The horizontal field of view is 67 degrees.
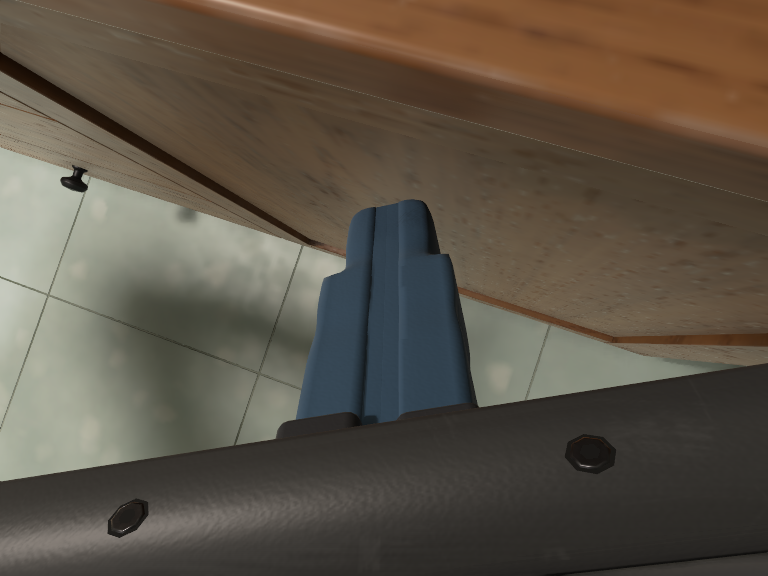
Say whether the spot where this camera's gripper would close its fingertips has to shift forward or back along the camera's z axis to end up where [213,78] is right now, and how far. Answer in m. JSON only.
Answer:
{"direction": "forward", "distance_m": 0.026}

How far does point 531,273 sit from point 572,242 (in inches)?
5.77

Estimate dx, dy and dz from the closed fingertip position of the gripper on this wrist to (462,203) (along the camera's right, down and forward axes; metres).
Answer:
(0.033, -0.026, 0.118)

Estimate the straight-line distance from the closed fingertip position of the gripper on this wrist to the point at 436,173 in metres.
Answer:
0.089

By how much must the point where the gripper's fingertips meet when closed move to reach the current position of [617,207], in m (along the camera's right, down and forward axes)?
(0.076, -0.014, 0.046)

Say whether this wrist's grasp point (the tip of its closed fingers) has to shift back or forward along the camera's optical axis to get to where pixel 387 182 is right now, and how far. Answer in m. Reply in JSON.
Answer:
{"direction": "forward", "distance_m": 0.127}

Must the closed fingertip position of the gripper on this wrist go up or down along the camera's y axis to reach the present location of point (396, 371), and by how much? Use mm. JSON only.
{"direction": "down", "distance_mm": 27}

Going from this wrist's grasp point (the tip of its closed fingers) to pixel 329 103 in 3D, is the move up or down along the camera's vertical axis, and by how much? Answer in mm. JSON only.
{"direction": "up", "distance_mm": 39}

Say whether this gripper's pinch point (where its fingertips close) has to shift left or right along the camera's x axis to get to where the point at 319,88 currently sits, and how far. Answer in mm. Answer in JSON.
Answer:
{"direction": "left", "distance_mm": 20}

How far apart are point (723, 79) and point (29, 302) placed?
3.690 ft

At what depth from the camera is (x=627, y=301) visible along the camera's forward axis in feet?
1.310

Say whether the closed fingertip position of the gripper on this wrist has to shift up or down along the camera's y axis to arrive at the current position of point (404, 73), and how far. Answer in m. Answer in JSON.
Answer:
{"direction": "up", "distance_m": 0.022}

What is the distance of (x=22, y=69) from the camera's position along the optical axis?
11.53 inches

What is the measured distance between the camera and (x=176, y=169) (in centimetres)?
44.7

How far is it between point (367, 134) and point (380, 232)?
3.44 inches

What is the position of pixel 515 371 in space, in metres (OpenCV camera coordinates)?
(0.194, 0.123, 0.859)

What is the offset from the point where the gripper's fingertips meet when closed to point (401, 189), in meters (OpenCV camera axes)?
(0.005, -0.035, 0.132)

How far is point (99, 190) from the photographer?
994mm

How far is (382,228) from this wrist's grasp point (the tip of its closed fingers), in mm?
16

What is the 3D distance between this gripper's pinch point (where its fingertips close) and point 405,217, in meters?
0.016
